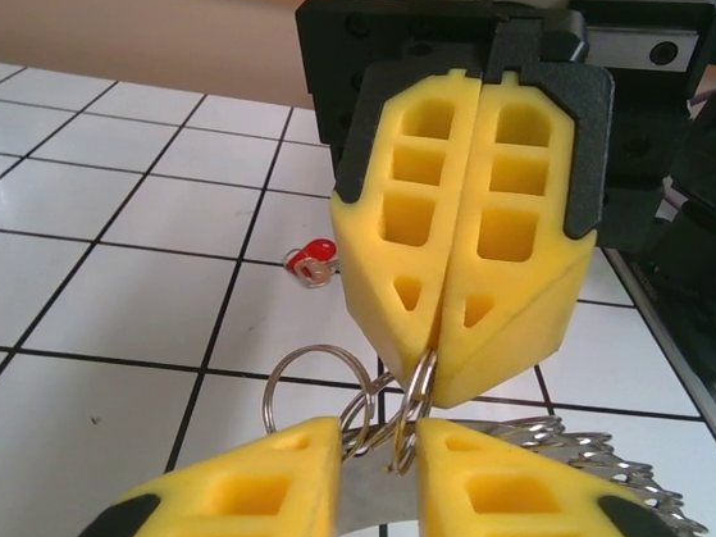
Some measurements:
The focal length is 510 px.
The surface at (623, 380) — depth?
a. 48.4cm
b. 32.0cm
b

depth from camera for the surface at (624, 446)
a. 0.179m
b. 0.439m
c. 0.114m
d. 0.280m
d

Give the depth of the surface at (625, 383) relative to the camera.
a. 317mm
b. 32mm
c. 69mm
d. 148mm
a

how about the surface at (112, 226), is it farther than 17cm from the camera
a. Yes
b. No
a

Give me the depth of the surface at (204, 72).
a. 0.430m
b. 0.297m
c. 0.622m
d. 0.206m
c

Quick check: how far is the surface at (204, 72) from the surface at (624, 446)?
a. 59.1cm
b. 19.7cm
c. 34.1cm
a

